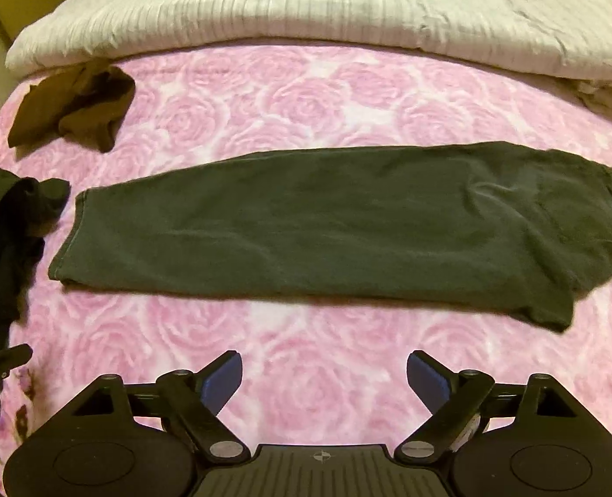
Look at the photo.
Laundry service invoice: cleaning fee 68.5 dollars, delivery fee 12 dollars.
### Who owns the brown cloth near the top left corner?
Can't tell from the photo.

### Please report the distance between the lens and the spot at pixel [544, 444].
roughly 4.5 cm

### Distance to the white quilt at [322, 15] exceeds distance to the spot at pixel [281, 168] by how much?
roughly 10.8 cm

### How far away does the dark green garment at [348, 233] sit from the point where this was shot?
roughly 34.0 cm

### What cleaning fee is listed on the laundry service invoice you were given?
The cleaning fee is 68.5 dollars.

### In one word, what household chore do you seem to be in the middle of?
Folding

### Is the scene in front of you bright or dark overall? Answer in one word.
Bright

### Could you work out the distance between the spot at pixel [63, 170] and the spot at pixel [542, 390]?
roughly 58.1 cm

